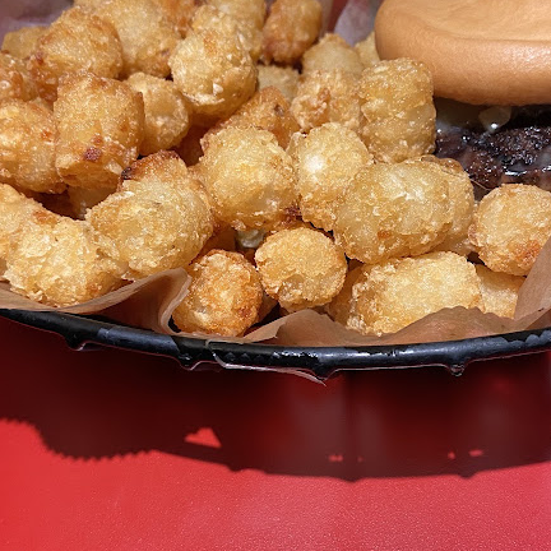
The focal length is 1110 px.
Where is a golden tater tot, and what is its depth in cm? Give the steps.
Pixel: (411, 291)
Endpoints: (350, 309), (475, 272)
Span in pixels = √((475 - 350)² + (309 - 272)²) = 130 px
Physical span ≈ 3.5 cm
Distance = focal length × physical span / span in pixels = 1110 × 3.5 / 130 = 29.9 cm
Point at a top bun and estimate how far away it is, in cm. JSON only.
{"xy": [541, 24], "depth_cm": 35.2}
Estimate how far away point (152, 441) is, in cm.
30.4
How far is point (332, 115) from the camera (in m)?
0.350
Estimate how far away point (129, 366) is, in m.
0.321
